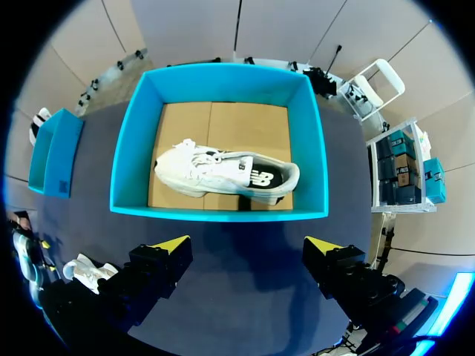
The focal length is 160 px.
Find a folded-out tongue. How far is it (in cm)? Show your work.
Position in the image: (236, 170)
Endpoints: (214, 166), (250, 171)
Apparent span = sqrt((250 - 214)^2 + (171 - 166)^2) = 36 px
Real span ≈ 6.3 cm
Distance from the camera = focal length * real span / apparent span = 160 * 6.3 / 36 = 28.0 cm
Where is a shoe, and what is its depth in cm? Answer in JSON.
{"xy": [194, 170], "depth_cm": 26.5}
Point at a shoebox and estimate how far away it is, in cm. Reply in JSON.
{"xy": [211, 85], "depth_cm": 31.2}
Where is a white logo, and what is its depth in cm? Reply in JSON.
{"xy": [263, 178], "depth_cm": 32.2}
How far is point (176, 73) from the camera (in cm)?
25.5
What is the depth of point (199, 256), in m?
0.33
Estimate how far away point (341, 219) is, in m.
0.38
